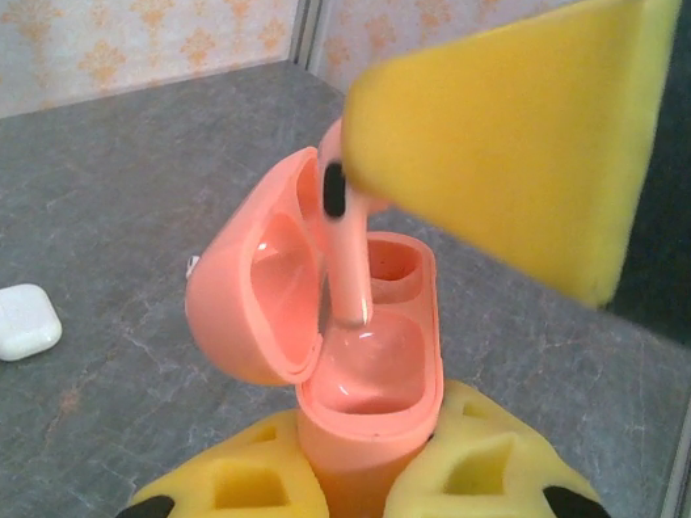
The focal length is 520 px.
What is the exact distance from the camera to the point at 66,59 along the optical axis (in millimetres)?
577

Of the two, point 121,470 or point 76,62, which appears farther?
point 76,62

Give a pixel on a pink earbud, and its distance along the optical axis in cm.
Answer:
[349, 251], 7.5 cm

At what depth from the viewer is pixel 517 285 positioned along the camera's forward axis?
0.565 m

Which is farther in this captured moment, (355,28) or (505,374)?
(355,28)

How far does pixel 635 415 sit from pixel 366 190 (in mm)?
503

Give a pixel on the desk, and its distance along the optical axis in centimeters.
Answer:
[97, 185], 50.9 centimeters

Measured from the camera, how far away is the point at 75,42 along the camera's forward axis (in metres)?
0.574

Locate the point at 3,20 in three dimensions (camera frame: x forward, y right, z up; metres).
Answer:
(0.506, -0.342, 0.239)

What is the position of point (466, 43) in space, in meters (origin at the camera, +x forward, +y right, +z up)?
(0.059, 0.014, 0.025)

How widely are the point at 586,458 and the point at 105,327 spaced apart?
1.309 feet

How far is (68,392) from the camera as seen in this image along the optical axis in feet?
1.167

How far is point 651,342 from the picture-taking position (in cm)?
55.2

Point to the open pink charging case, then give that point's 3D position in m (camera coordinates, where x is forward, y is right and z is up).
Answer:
(373, 387), at (0.077, 0.004, -0.019)

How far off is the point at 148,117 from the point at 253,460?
0.623 meters

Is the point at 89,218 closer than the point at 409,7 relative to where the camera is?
Yes

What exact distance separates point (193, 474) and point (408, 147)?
51 millimetres

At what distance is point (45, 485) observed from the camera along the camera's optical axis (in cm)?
31.3

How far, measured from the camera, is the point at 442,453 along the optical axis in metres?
0.068

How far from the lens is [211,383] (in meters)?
0.388
